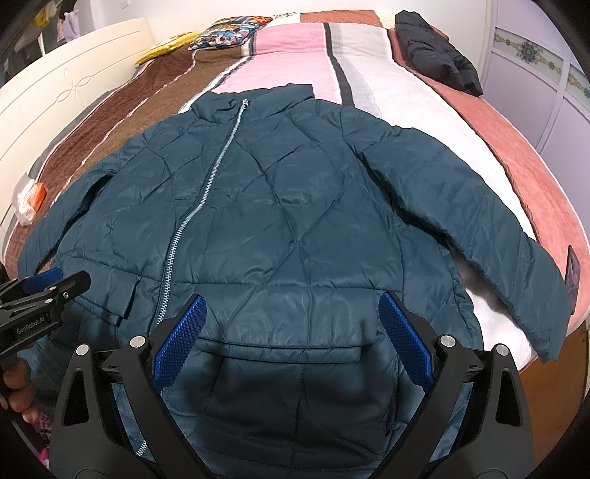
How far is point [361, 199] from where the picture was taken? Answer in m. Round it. approximately 0.23 m
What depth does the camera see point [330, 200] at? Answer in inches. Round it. approximately 9 in
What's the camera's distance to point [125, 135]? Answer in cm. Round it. approximately 43 cm
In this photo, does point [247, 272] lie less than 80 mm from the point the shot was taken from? no
